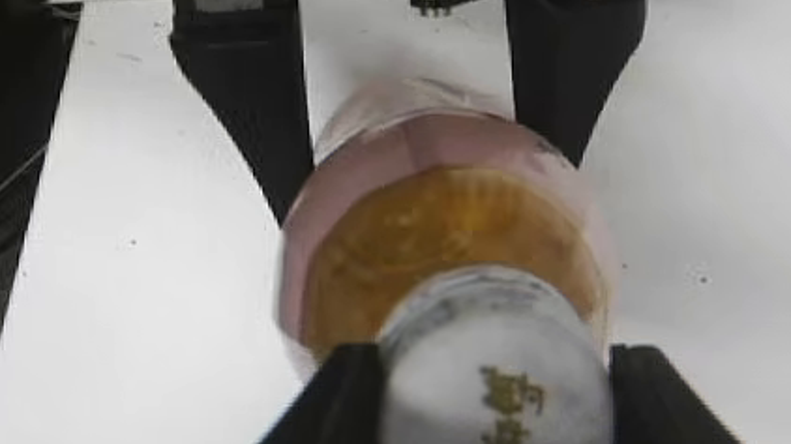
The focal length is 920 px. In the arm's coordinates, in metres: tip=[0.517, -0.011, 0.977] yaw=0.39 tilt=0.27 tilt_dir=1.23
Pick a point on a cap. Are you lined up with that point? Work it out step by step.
Cap: pixel (497, 435)
Going straight down, the gripper lands at: (498, 418)
Offset right in the image ≈ -0.003 m
Offset up in the image ≈ 0.005 m
Image right, in the arm's axes = (cos(yaw), sin(yaw)) = (cos(0.39), sin(0.39)) = (0.925, 0.380)
Image up, in the arm's axes = (-sin(yaw), cos(yaw)) = (-0.380, 0.925)
Move = offset right × image right + offset up × image up = -0.003 × (0.925, 0.380) + 0.005 × (-0.380, 0.925) = (-0.005, 0.003) m
Goal = tip + move = (0.517, -0.011) + (-0.005, 0.003) = (0.512, -0.008) m
Distance to move = √((-0.005)² + 0.003²) = 0.006 m
Lined up (within 0.02 m)? 0.006 < 0.02, so yes
